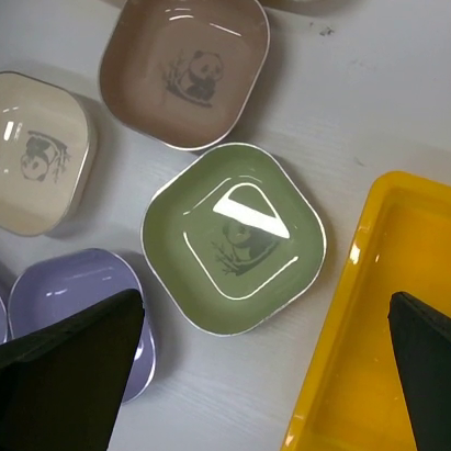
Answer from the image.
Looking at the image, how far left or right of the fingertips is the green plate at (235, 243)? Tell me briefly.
Should be 37 mm left.
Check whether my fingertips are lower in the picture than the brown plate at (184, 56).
Yes.
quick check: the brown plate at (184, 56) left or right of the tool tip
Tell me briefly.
Left!
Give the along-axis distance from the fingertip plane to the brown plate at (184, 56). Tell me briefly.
311 mm from the fingertips.
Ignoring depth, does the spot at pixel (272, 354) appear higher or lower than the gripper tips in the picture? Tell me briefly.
In the picture, the spot at pixel (272, 354) appears lower than the gripper tips.
